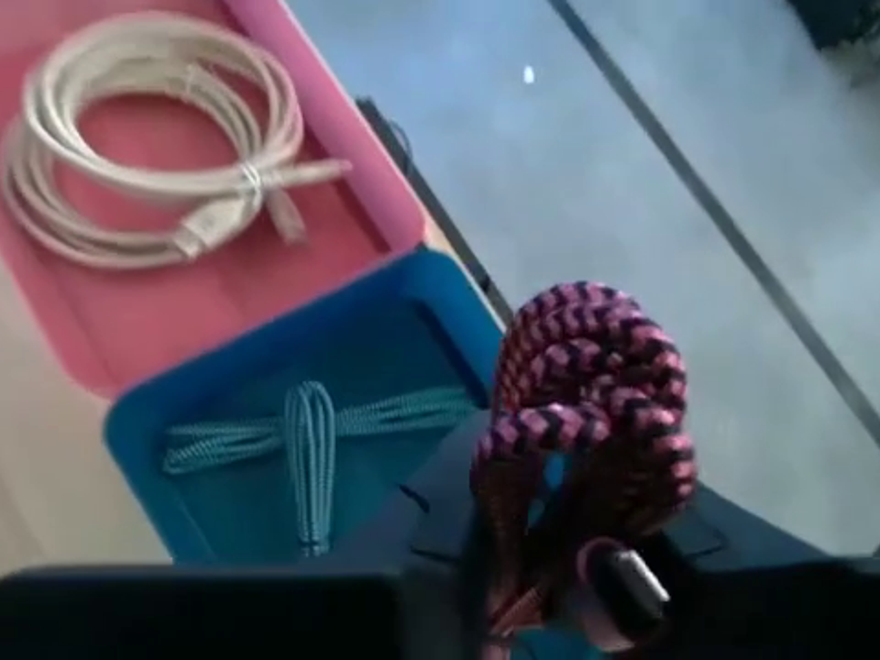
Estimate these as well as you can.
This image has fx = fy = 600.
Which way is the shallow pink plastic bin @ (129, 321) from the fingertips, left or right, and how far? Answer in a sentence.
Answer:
The side offset from the fingertips to the shallow pink plastic bin @ (129, 321) works out to 20 cm to the left.
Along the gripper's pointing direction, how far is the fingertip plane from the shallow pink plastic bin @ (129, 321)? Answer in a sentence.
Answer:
Ignoring sideways offset, the shallow pink plastic bin @ (129, 321) is ahead of the fingertips along the gripper's pointing direction by 21 cm.
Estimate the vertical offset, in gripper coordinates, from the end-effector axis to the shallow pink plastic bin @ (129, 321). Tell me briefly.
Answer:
Shift 5 cm down.
